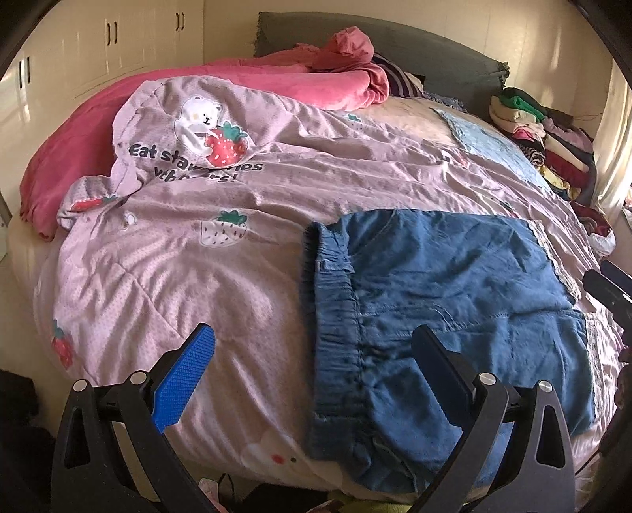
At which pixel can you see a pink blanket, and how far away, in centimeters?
(237, 87), 35.1 centimeters

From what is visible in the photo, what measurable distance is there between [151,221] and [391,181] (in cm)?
35.0

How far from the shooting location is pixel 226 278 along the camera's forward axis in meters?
0.215

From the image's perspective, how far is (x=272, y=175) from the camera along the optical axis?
338mm

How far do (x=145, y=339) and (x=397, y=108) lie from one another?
1139 millimetres

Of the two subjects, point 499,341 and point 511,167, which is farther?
point 511,167

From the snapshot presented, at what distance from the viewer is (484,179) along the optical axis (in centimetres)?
41.9

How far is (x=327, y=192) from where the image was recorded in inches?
12.18

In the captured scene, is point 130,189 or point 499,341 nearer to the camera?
point 499,341

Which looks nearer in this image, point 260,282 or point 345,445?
point 345,445

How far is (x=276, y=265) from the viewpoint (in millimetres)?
242

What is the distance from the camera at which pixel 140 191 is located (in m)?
0.277

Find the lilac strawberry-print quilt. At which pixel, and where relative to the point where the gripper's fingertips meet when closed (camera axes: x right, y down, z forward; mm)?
(198, 268), offset (-115, -26, 93)

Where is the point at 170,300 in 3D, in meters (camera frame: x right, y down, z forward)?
(-0.134, 0.038, 0.197)

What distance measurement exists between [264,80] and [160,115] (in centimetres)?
32.6

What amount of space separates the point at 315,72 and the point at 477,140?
82.2 cm

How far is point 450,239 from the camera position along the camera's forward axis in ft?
0.915

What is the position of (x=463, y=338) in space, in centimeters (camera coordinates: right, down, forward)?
(13.9, 7.3, 18.6)

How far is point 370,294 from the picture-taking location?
208 mm
